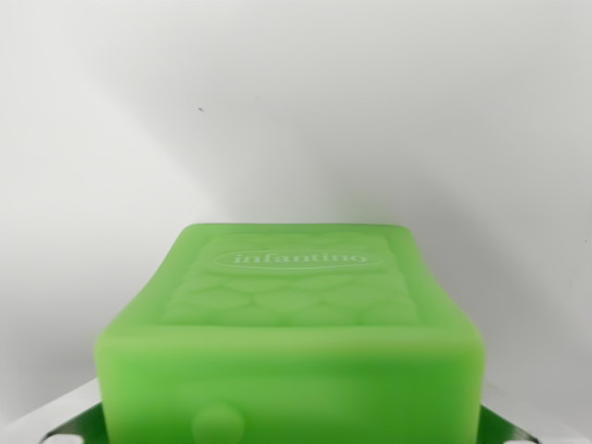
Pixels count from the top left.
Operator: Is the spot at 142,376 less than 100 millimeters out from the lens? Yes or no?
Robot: yes
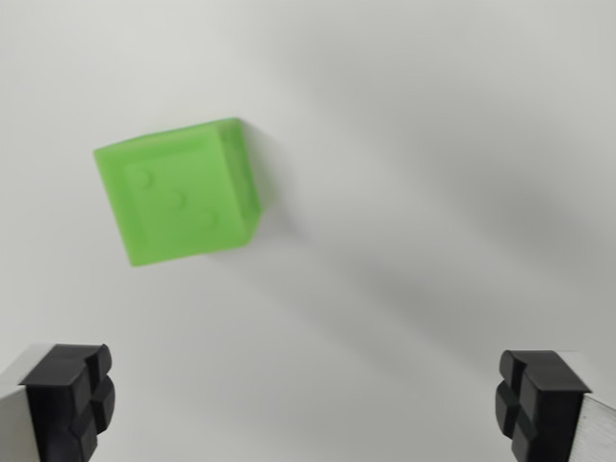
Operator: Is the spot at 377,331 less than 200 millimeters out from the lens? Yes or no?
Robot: no
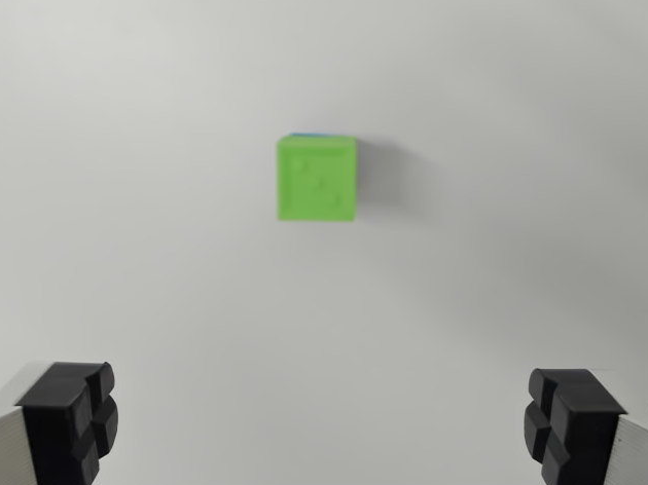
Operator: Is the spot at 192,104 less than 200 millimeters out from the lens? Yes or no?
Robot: no
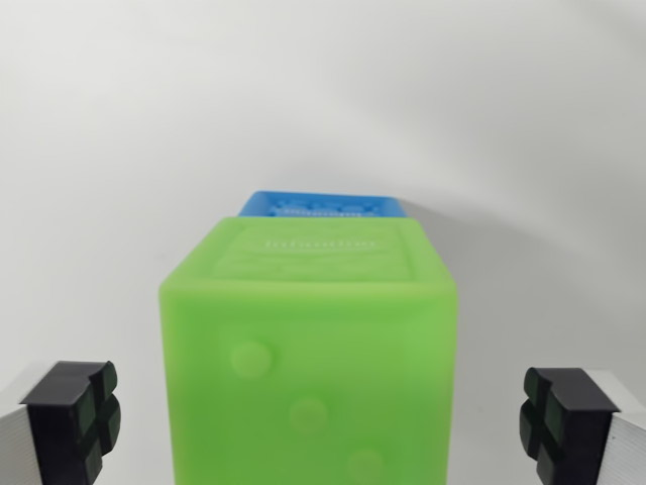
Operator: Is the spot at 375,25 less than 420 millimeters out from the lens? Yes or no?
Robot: yes
